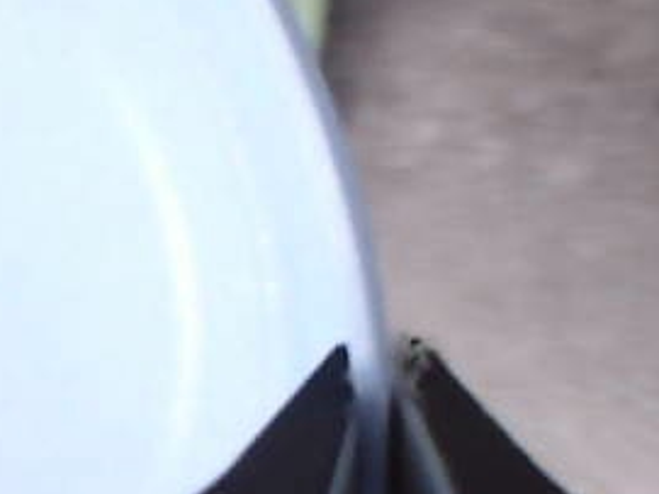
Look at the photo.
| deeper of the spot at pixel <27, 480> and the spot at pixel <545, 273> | The spot at pixel <545, 273>. |
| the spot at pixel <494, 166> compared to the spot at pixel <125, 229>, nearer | The spot at pixel <125, 229>. |
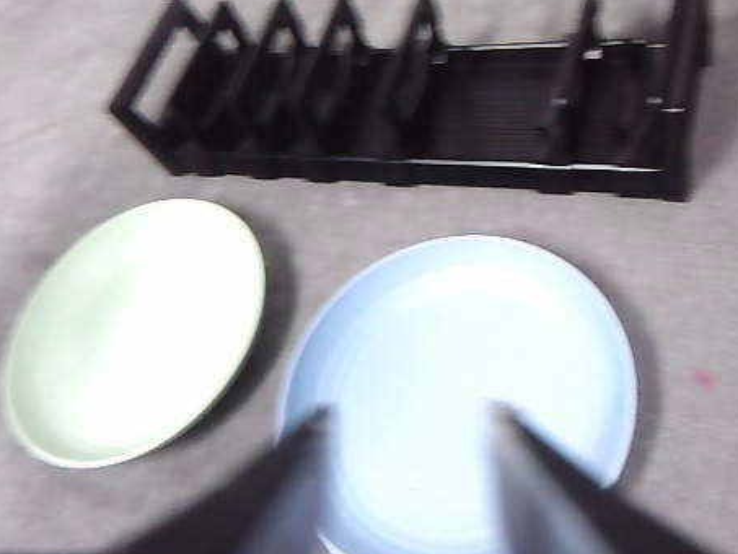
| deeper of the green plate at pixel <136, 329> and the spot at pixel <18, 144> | The spot at pixel <18, 144>. |
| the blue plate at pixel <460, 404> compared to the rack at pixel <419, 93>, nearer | The blue plate. |
